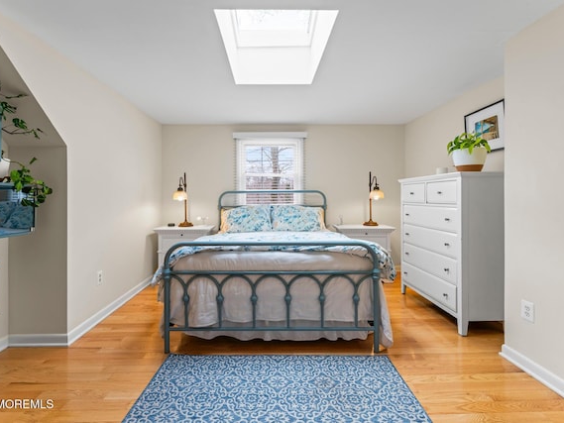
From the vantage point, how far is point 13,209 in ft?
6.79

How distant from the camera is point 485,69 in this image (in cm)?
279

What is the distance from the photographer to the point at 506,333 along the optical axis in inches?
89.9

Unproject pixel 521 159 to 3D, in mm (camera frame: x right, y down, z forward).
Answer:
(1552, -334, 2098)

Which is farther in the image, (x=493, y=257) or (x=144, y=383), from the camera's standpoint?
(x=493, y=257)

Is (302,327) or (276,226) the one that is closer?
(302,327)

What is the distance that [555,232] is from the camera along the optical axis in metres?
1.87

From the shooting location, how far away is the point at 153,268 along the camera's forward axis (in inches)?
168

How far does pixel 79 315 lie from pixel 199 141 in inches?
111

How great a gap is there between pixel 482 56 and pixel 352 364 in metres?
2.52

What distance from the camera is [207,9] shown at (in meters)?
1.83

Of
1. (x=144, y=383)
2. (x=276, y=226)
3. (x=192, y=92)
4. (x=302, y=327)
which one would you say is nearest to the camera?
(x=144, y=383)

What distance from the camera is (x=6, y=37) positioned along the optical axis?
6.10 feet

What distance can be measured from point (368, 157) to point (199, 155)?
2487 mm

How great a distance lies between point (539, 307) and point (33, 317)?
3.50 m

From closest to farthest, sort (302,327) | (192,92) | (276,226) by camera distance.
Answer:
(302,327), (192,92), (276,226)

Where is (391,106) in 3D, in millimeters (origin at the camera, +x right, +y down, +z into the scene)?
(1300, -1258, 3825)

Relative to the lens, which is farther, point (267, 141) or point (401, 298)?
point (267, 141)

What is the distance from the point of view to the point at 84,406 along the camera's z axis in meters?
1.67

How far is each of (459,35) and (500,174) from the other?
1138mm

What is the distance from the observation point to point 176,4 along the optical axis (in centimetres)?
177

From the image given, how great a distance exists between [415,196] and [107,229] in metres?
3.11

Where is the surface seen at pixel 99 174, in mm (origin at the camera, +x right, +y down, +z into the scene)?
(-1671, -336, 2842)
